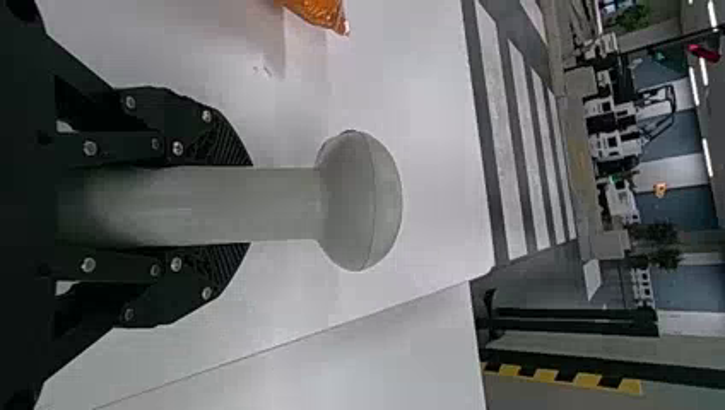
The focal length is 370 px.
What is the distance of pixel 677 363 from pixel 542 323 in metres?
0.69

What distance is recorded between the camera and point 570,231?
522.3 centimetres

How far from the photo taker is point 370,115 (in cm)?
33.1

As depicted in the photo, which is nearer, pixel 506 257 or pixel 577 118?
pixel 506 257

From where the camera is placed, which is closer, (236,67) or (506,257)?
(236,67)

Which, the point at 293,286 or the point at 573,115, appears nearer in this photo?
the point at 293,286

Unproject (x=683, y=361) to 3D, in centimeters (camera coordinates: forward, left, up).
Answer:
(192.5, -164.3, -82.6)

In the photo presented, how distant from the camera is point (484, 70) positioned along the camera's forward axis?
310.7cm

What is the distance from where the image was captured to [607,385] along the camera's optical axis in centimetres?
179.1

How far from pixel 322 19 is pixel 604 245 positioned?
671.7 cm

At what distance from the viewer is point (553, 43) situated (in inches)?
233.18

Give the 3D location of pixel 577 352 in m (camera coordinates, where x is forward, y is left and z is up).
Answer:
(2.060, -1.167, -0.837)

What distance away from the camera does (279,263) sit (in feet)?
0.79

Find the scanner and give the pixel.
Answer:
[359,202]

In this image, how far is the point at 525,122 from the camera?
399.9 centimetres

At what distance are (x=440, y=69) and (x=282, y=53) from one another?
0.876ft

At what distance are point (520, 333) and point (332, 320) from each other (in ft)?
9.13

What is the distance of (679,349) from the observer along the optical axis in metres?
2.05
